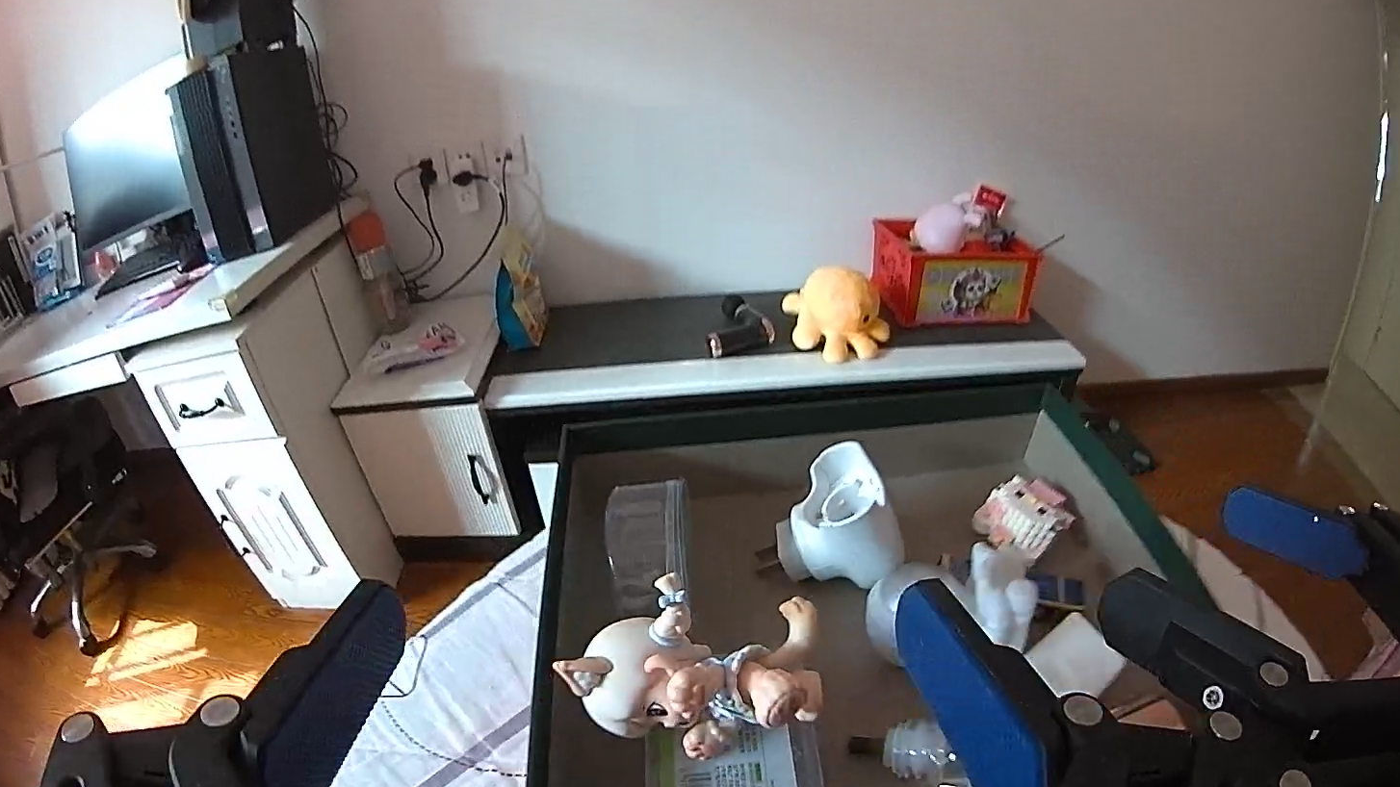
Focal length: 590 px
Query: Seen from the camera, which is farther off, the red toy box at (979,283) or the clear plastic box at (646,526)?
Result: The red toy box.
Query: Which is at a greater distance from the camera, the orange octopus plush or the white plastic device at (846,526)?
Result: The orange octopus plush.
